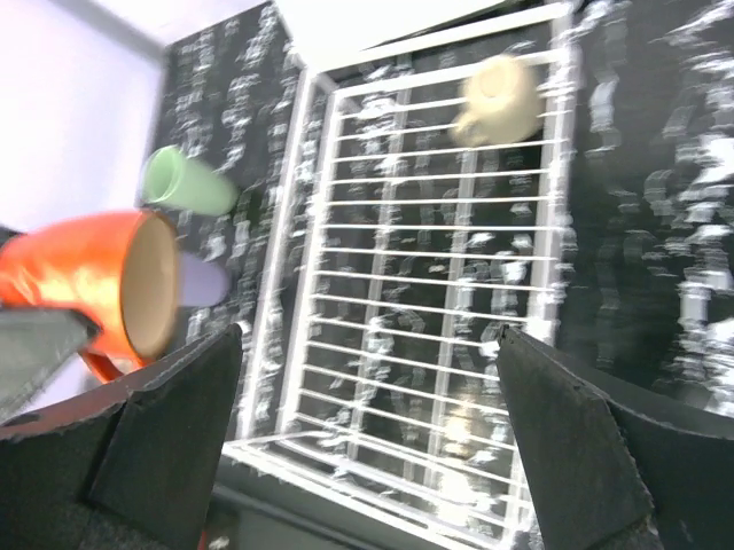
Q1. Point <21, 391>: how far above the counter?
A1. Approx. 0.350 metres.

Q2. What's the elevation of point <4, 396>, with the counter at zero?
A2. Approx. 0.352 metres.

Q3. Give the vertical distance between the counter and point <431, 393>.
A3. Approx. 0.000 metres.

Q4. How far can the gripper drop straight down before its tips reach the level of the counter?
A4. Approx. 0.304 metres.

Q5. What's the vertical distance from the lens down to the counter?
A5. Approx. 0.431 metres.

